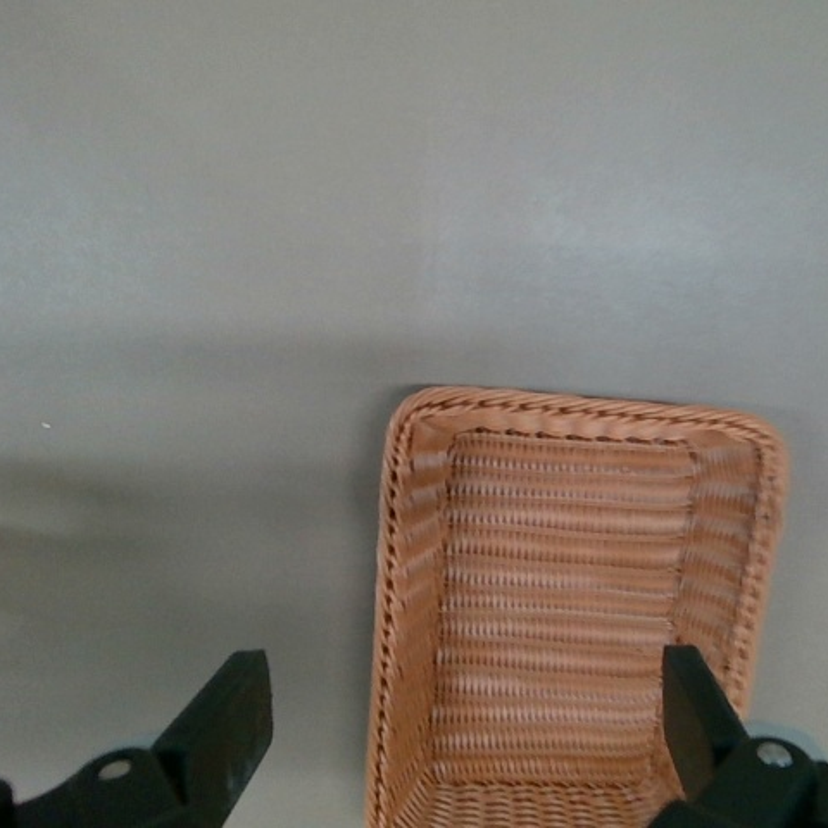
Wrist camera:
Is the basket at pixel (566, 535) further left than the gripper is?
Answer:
no
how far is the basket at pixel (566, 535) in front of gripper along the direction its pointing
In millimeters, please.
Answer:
Around 301 mm to go.
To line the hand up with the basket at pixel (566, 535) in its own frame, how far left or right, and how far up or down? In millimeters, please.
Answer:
Move the gripper 53 mm to the right and 59 mm down.
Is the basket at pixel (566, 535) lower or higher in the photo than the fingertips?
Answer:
The basket at pixel (566, 535) is higher in the photo.
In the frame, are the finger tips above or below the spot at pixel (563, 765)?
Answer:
In the frame, the finger tips are above the spot at pixel (563, 765).
